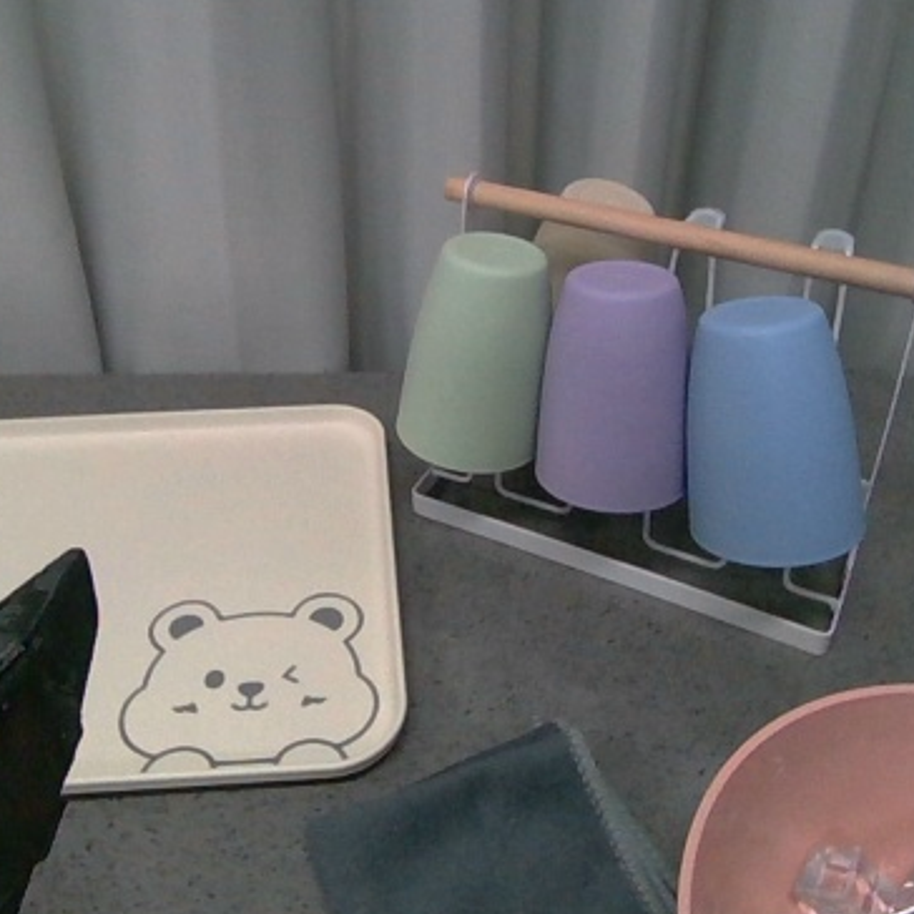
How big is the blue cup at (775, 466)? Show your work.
Actual size: about 11.6 cm
Endpoints: (769, 297), (779, 565)
Apparent size = sqrt((779 - 769)^2 + (565 - 297)^2) = 268 px
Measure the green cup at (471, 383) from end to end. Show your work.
Actual size: about 11.9 cm
Endpoints: (461, 471), (489, 234)
Apparent size = sqrt((489 - 461)^2 + (471 - 234)^2) = 239 px
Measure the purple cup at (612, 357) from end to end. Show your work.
Actual size: about 11.6 cm
Endpoints: (609, 510), (614, 262)
Apparent size = sqrt((614 - 609)^2 + (510 - 262)^2) = 248 px
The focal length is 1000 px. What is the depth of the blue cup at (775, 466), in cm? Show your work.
Distance = focal length * actual size / apparent size = 1000 * 11.6 / 268 = 43.3 cm
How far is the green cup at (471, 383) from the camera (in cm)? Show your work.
Distance = focal length * actual size / apparent size = 1000 * 11.9 / 239 = 49.8 cm
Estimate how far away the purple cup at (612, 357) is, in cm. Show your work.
Distance = focal length * actual size / apparent size = 1000 * 11.6 / 248 = 46.8 cm
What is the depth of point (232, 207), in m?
0.633
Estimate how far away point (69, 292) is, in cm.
67.0
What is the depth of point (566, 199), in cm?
53.4
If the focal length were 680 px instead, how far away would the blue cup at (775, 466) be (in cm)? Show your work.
Distance = focal length * actual size / apparent size = 680 * 11.6 / 268 = 29.4 cm
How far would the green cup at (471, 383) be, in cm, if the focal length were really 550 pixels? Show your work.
Distance = focal length * actual size / apparent size = 550 * 11.9 / 239 = 27.4 cm
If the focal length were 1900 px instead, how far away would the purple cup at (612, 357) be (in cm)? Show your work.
Distance = focal length * actual size / apparent size = 1900 * 11.6 / 248 = 88.9 cm
